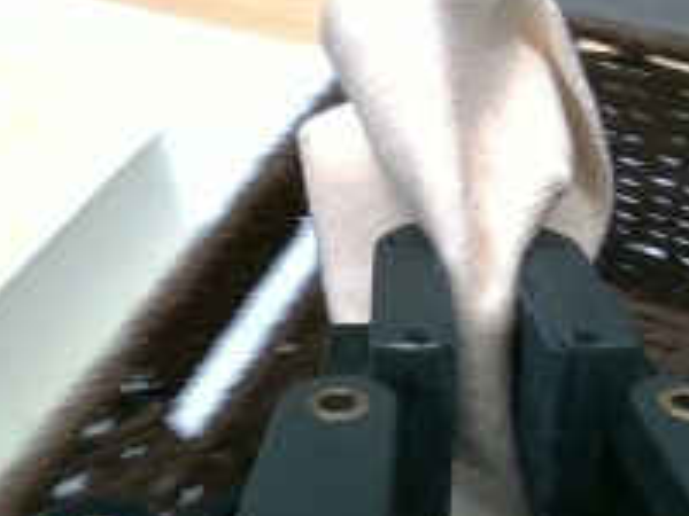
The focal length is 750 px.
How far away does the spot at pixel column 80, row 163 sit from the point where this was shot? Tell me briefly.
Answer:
37.2 centimeters or so.
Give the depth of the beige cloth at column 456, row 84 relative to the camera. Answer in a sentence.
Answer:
That's 10.0 centimeters.
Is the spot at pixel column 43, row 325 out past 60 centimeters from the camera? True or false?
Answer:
false
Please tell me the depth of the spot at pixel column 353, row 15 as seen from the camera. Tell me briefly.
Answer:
10.3 centimeters.
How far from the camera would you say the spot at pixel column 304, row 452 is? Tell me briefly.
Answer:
Somewhere near 6.4 centimeters.
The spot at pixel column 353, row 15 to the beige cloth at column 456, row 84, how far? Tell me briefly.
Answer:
Best guess: 1.8 centimeters.
